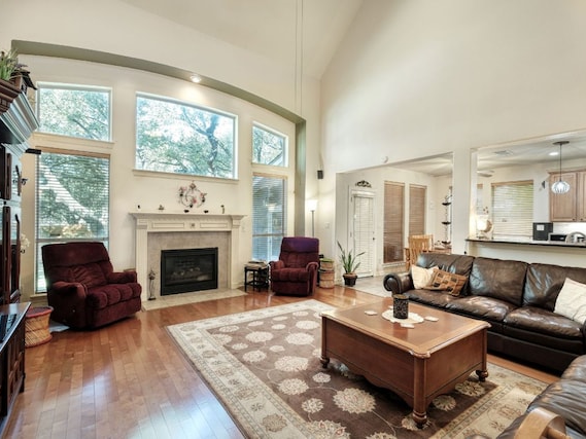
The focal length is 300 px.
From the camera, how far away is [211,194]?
581cm

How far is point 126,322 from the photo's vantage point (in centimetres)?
404

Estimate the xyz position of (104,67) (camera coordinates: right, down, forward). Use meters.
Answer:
(-2.96, -2.40, 4.78)

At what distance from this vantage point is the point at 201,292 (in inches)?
221

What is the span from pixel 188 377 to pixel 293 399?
0.98 metres

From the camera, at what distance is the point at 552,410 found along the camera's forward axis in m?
1.47

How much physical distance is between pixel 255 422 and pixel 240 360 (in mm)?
919

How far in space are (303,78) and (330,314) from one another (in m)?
5.63

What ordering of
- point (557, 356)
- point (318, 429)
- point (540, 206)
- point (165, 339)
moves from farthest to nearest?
point (540, 206), point (165, 339), point (557, 356), point (318, 429)

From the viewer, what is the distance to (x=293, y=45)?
19.9ft

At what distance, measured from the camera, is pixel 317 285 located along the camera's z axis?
616 cm

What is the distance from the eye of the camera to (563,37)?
3351 mm

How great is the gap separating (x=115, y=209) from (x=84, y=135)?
1214mm

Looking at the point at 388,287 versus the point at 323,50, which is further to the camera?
the point at 323,50

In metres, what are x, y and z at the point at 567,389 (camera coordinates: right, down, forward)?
(1.55, 0.96, 1.66)

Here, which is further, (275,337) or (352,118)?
(352,118)

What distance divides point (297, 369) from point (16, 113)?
114 inches

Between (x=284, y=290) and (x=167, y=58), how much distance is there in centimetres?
438

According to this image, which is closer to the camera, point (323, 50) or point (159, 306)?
point (159, 306)

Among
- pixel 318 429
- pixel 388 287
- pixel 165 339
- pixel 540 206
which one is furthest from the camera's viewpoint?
pixel 540 206

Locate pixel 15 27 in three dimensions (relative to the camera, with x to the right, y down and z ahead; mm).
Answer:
(-3585, -2498, 3963)

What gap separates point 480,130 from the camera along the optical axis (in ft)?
13.4

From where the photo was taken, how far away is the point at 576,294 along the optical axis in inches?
114
